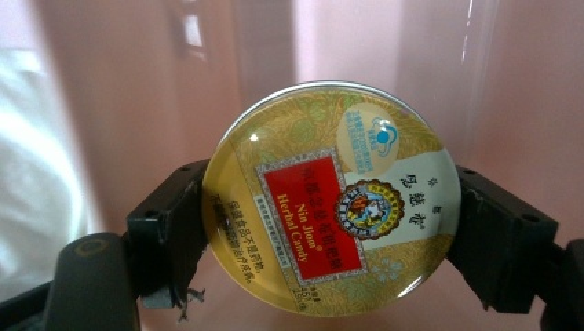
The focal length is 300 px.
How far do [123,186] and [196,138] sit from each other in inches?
2.86

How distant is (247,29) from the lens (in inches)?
6.80

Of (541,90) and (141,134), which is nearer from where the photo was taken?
(541,90)

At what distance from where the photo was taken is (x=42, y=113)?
0.192m

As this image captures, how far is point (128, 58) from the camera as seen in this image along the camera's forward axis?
0.602 feet

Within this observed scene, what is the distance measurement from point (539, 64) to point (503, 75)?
18 millimetres

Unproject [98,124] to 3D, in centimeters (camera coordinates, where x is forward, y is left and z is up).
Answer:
(20.2, 13.1, 2.7)

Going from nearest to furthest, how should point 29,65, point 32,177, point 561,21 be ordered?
point 561,21 < point 29,65 < point 32,177

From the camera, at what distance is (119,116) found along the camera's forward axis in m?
0.199

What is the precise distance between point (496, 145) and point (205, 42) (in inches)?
7.36

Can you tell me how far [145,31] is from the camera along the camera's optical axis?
0.177 m

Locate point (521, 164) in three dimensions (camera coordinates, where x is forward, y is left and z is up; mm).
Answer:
(185, -143, 0)

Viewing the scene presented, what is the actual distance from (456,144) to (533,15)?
7.5 cm

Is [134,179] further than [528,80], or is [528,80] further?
[134,179]

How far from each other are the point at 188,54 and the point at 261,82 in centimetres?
4.7

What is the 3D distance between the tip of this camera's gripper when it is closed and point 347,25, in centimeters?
10.3

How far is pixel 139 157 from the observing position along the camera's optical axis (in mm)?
212

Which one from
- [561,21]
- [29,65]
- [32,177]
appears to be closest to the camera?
[561,21]

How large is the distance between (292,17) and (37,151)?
0.191 meters

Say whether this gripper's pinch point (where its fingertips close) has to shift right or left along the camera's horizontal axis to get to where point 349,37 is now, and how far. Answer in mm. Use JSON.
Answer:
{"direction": "right", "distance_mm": 24}

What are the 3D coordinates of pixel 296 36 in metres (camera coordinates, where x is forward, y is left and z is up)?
(0.172, -0.003, 0.074)

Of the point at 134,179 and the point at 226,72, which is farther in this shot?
the point at 134,179

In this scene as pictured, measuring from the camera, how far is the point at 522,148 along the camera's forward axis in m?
0.181

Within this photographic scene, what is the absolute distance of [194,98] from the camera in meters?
0.192

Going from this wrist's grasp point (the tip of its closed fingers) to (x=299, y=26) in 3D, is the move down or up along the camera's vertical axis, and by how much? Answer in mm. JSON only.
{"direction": "up", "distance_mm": 85}

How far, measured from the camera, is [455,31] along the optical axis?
16.2cm

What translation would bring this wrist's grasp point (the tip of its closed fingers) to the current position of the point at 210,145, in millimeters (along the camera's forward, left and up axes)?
(91, 64, 20)
